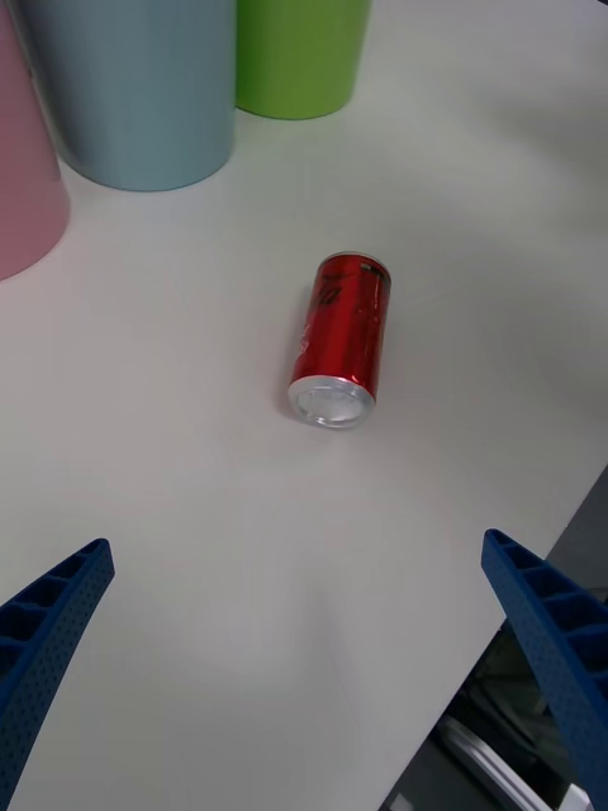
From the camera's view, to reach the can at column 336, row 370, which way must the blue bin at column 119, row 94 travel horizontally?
Right
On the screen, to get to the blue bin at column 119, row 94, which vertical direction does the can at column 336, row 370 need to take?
Up
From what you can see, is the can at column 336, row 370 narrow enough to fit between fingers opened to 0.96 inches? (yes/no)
No
